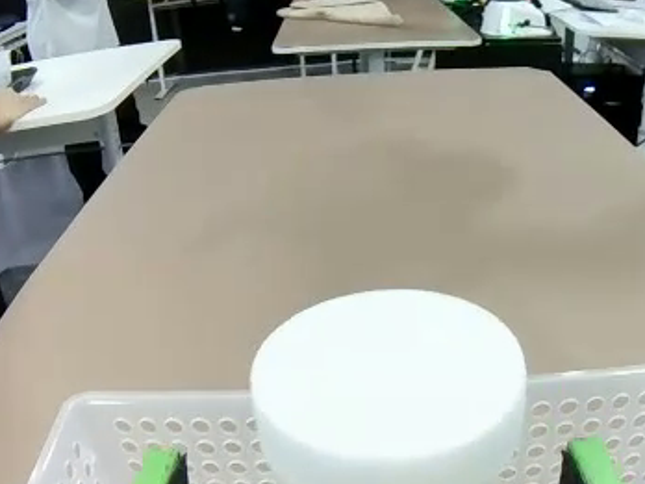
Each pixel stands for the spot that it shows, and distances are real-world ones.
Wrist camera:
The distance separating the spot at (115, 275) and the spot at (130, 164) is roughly 27 cm.
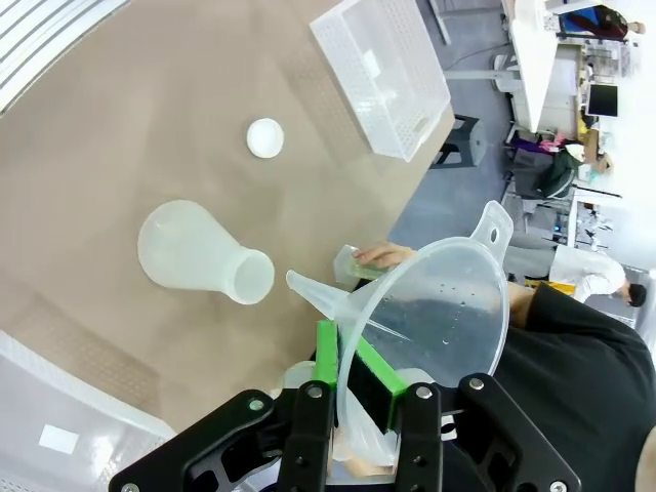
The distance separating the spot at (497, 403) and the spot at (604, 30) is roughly 347 cm.
